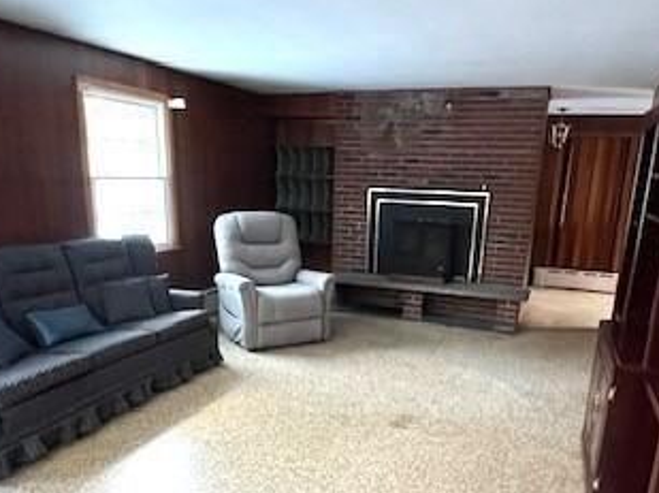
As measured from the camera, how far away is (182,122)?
507 centimetres

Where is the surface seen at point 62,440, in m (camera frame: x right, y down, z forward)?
(-1.40, 1.04, 2.65)

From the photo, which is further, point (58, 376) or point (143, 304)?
point (143, 304)

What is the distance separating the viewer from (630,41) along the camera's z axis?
11.1 ft

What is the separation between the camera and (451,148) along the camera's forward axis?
212 inches

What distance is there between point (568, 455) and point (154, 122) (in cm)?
417

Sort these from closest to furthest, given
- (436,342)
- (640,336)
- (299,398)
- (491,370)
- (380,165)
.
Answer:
1. (640,336)
2. (299,398)
3. (491,370)
4. (436,342)
5. (380,165)

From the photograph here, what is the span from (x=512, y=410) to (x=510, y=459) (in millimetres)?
666

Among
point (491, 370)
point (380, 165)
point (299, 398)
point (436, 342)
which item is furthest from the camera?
point (380, 165)

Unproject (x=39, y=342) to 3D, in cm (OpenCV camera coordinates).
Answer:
(-168, 59, 303)

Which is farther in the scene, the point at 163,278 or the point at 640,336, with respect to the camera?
the point at 163,278

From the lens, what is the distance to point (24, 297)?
323cm

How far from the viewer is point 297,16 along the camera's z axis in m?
3.14

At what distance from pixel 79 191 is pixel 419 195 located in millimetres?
3121

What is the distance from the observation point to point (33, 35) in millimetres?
3736

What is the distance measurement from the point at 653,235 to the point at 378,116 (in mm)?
3547

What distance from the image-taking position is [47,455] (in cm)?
255

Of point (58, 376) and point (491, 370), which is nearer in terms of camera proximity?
point (58, 376)

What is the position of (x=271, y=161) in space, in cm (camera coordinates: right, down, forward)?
(-67, -92, 640)

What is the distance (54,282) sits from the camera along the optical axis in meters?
3.41

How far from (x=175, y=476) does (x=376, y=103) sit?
4283 millimetres

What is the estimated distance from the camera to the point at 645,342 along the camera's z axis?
2.20m

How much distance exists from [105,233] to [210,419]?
2.04m
